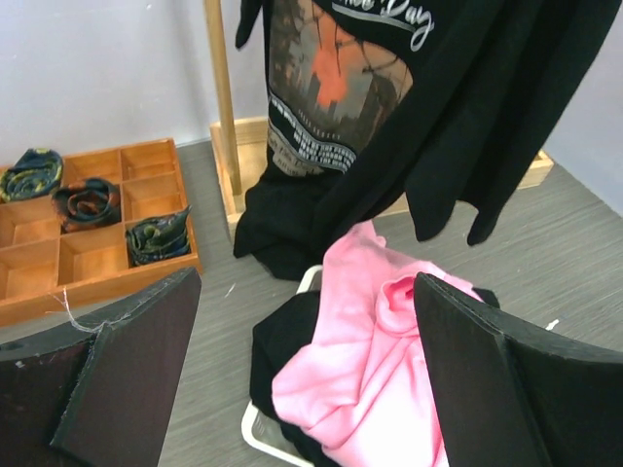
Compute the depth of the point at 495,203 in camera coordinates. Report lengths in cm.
Approximately 32 cm.
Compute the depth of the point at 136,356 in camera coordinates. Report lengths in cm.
Roughly 10 cm from the viewpoint.
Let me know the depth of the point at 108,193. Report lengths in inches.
22 in from the camera.
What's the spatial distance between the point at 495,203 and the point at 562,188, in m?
They're about 0.50 m apart.
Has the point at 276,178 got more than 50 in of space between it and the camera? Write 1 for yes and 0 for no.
0
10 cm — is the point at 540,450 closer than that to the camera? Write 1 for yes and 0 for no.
1
